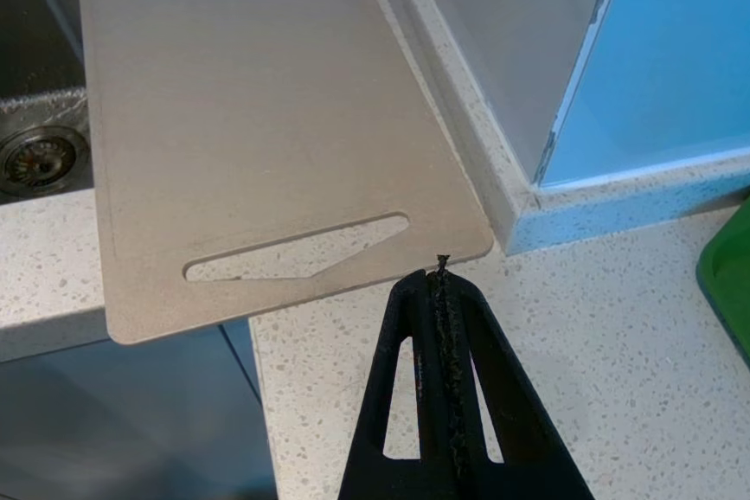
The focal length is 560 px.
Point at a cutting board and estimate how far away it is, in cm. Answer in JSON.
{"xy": [269, 142], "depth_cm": 43.0}
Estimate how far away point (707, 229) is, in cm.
41.0
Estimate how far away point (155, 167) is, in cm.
41.7
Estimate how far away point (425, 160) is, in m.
0.42
